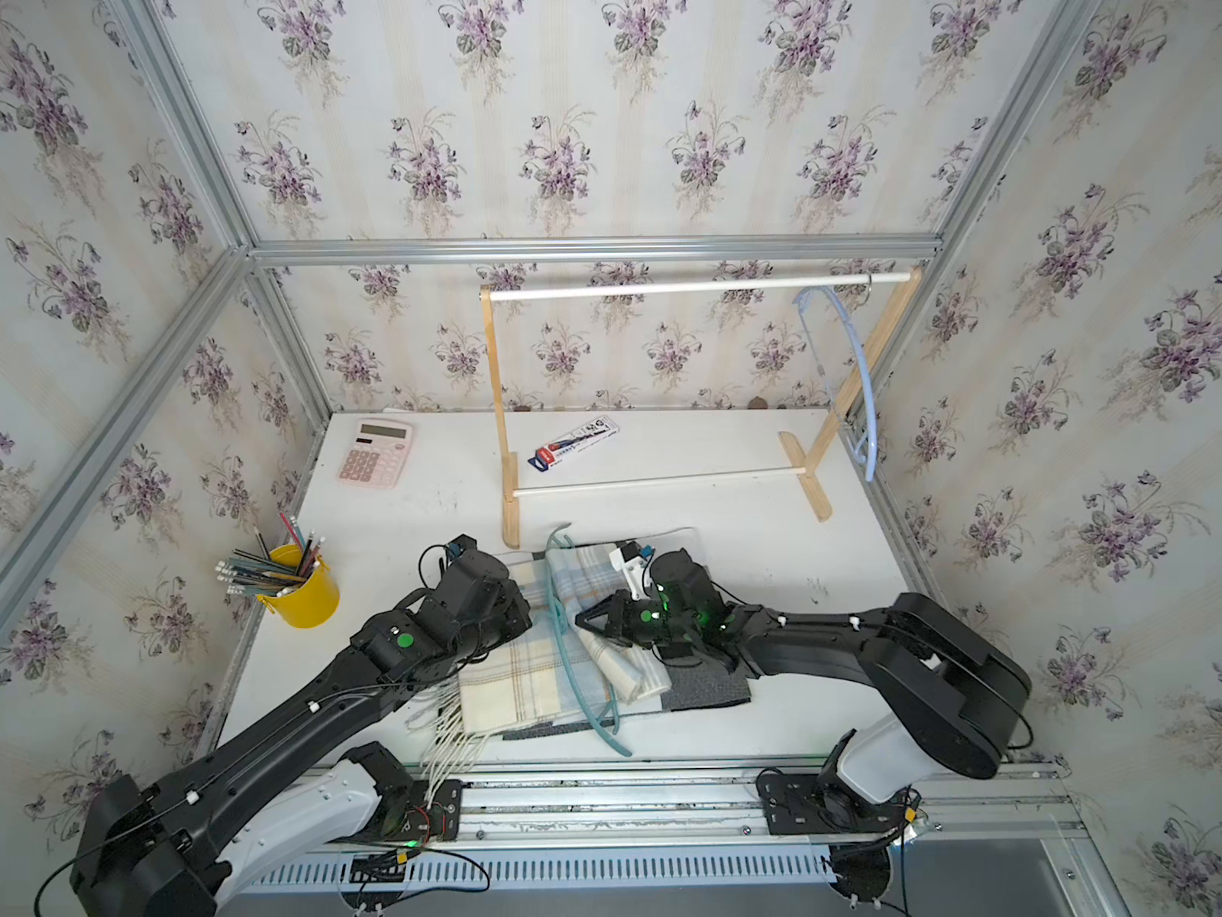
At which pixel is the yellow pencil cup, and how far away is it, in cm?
(316, 604), 88.6 cm
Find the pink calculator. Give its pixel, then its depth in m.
(375, 454), 1.131 m
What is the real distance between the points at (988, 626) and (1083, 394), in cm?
39.4
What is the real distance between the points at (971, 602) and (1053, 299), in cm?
49.0
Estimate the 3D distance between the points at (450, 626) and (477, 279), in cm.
69.5
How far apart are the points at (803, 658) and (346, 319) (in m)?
0.992
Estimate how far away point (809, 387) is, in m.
1.246
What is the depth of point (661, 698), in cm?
83.2
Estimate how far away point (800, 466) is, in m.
1.120
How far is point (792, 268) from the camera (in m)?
1.034
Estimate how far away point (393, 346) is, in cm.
115.1
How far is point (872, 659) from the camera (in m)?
0.466
